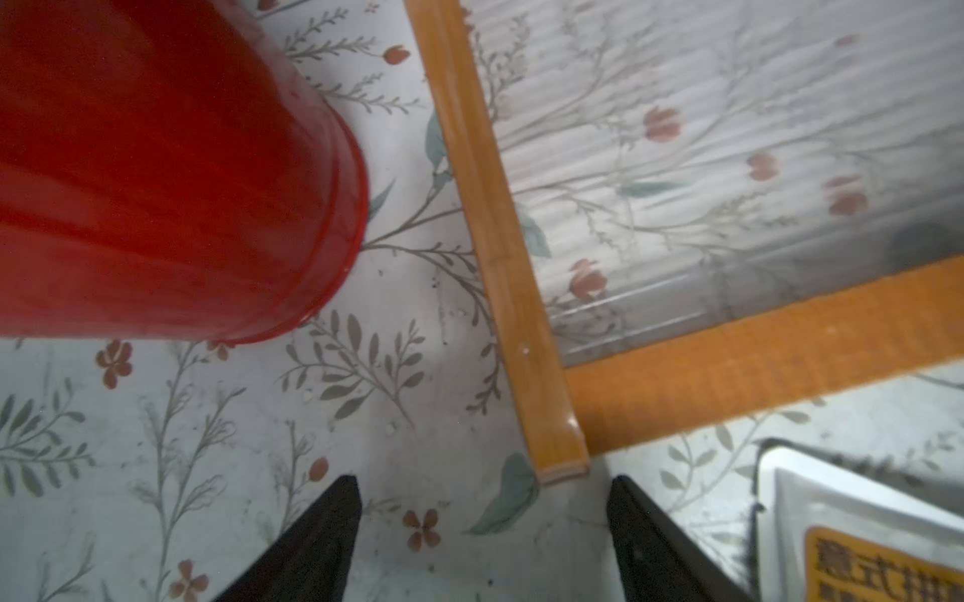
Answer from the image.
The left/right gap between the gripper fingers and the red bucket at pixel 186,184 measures 6 cm left.
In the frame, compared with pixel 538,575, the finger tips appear higher.
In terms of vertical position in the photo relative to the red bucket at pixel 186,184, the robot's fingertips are further down.
